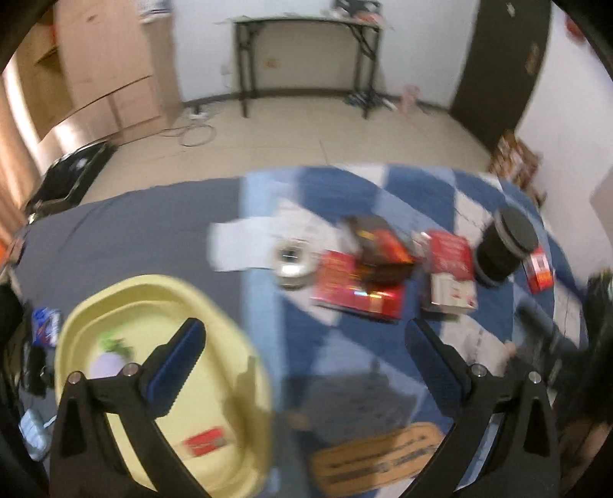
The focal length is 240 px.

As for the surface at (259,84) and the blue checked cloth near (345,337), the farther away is the surface at (259,84).
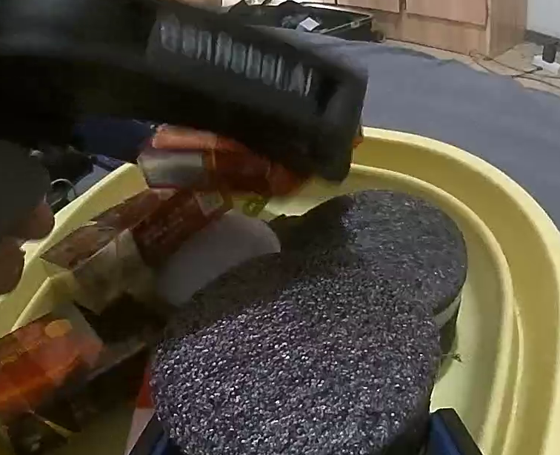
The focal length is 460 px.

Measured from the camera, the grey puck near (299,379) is 9.1 centimeters away.
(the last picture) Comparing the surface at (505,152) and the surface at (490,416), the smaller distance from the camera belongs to the surface at (490,416).
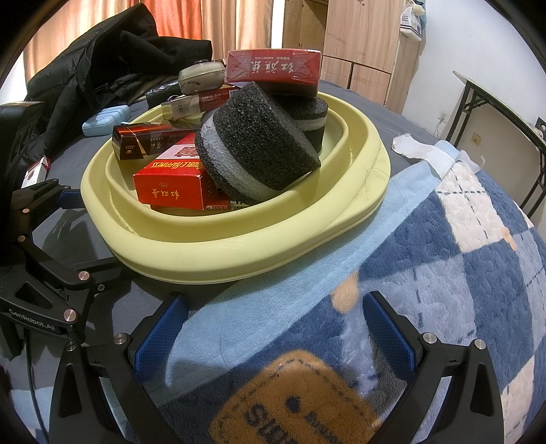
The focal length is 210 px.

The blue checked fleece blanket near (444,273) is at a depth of 9.6 centimeters.
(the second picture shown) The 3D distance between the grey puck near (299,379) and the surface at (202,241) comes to 12.2 centimeters.
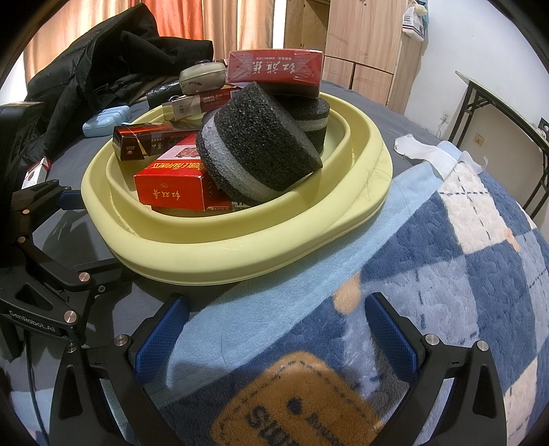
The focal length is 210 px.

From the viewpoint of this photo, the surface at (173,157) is 13.2 centimeters away.
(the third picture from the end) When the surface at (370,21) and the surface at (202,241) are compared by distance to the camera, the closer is the surface at (202,241).
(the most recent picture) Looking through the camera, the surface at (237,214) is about 10.0 centimeters away.
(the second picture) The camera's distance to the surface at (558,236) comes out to 16.0 centimeters.
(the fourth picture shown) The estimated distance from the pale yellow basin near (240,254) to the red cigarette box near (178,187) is 6.6 centimeters.
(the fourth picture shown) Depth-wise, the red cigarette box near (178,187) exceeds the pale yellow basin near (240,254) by 3.3 centimeters.
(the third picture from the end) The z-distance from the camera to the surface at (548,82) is 132.8 centimeters.
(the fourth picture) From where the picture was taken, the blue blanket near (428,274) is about 10.0 centimeters away.
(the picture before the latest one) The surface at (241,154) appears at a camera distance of 9.5 centimeters.
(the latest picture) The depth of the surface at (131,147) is 13.8 centimeters.
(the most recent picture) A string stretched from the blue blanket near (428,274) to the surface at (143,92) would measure 57.6 centimeters.
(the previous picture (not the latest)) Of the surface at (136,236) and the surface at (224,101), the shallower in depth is the surface at (136,236).
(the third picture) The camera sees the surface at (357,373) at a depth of 7.3 centimeters.
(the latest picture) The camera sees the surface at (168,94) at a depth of 26.9 centimeters.
